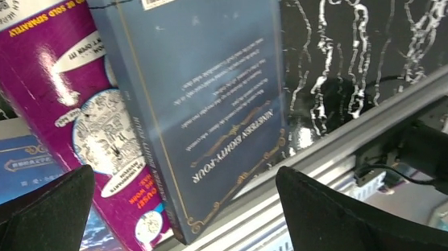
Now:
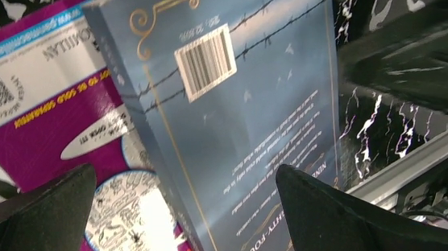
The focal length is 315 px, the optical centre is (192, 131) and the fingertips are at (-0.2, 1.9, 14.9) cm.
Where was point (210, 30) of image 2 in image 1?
out of view
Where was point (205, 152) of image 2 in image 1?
[157, 60]
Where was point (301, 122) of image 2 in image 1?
[247, 63]
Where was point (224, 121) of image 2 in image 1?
[174, 38]
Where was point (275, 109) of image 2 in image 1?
[221, 42]
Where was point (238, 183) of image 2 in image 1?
[188, 100]
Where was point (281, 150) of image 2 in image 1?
[228, 82]
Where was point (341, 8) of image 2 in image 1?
out of view
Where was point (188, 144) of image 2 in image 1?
[143, 48]
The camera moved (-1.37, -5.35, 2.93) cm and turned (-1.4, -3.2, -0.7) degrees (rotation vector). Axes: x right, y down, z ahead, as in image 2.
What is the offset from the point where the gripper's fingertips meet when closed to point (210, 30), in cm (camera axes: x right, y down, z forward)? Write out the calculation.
Same point in image 1: out of view, so can't triangulate
Depth ≈ 13.1 cm
Right of the camera = (x - centre x) * depth / focal length = (210 - 192) * 13.1 / 315 = 0.7 cm
Down from the camera = (y - centre y) * depth / focal length = (30 - 131) * 13.1 / 315 = -4.2 cm
From the fingertips = (right, down, depth) - fingertips = (0.7, -4.2, 13.1) - (-0.2, 1.9, 14.9) = (0.9, -6.1, -1.8) cm
Between the fingers? no
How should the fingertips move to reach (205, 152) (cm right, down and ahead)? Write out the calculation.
Same point in image 1: (157, 60)
Lens distortion: small
Corrected for the turn = (157, 60) rotated by (1.4, 3.2, 0.7) degrees = (175, 52)
Disparity in y = 52 - 152 = -100 px
Pixels from centre = 52 - 131 = -79 px
Depth = (focal length * move down - pixels from centre * move ahead) / disparity = (315 * (-5.35) - (-79) * 2.93) / (-100) = (-1685.25 - (-231.47)) / (-100) = -1453.78 / (-100) = 14.5 cm
Right of the camera = (x - centre x) * depth / focal length = (205 - 192) * 14.5 / 315 = 0.6 cm
Down from the camera = (y - centre y) * depth / focal length = (152 - 131) * 14.5 / 315 = 1.0 cm
From the fingertips = (right, down, depth) - fingertips = (0.6, 1.0, 14.5) - (-0.2, 1.9, 14.9) = (0.8, -0.9, -0.4) cm
Between the fingers? maybe
